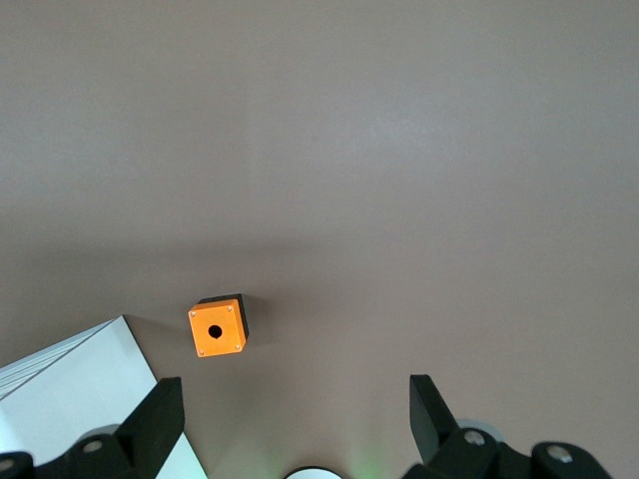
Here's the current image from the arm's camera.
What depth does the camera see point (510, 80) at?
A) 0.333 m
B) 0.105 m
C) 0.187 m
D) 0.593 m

D

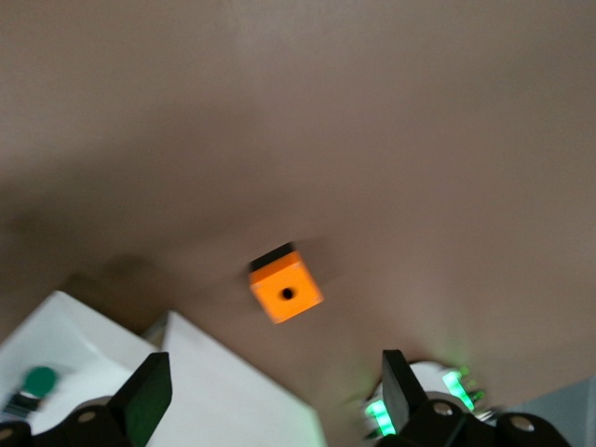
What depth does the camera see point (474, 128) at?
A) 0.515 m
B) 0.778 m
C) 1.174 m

A

